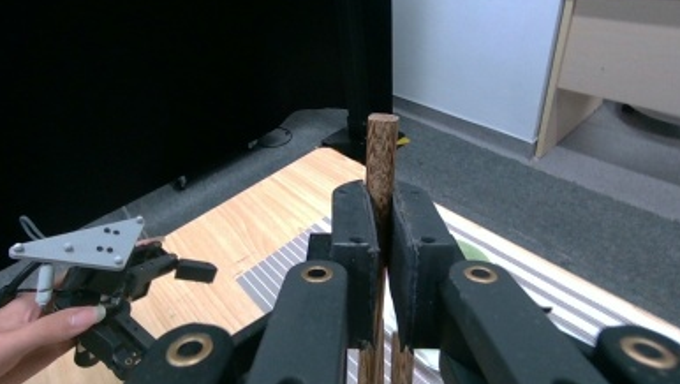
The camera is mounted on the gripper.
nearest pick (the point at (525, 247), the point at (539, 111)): The point at (525, 247).
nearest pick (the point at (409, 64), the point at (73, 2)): The point at (73, 2).
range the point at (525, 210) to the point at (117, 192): 5 feet.
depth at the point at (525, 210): 5 feet.
